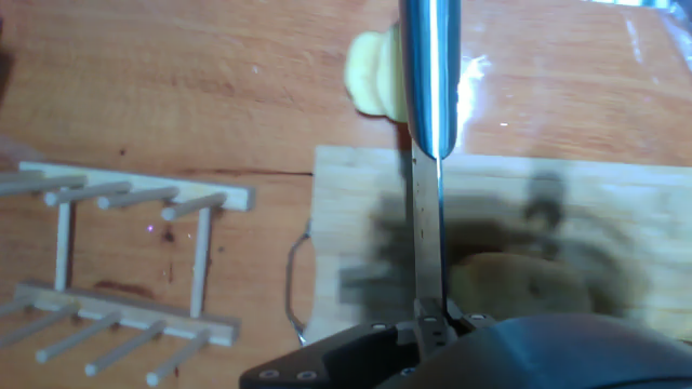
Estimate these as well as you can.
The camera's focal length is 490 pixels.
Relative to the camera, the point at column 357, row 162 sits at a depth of 39.9 cm.
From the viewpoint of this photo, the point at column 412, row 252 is 40.1 cm away.
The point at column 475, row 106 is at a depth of 40.0 cm.
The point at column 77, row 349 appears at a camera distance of 47.1 cm.
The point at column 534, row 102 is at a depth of 39.4 cm.
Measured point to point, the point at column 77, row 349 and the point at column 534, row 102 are 47.3 cm apart.
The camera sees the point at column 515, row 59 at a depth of 39.3 cm.
